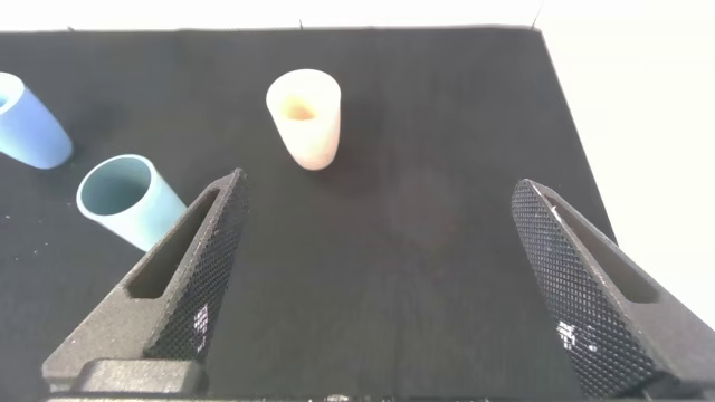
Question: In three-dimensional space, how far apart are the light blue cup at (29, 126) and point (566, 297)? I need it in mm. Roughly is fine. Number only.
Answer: 559

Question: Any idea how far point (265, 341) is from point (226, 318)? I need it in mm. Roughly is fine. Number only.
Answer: 50

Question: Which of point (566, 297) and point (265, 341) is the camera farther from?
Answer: point (265, 341)

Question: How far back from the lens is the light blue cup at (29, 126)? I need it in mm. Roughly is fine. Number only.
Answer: 422

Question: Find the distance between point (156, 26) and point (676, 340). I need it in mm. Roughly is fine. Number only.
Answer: 760

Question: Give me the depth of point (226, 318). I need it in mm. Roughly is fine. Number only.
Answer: 379

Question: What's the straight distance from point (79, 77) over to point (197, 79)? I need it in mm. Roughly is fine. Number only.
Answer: 192

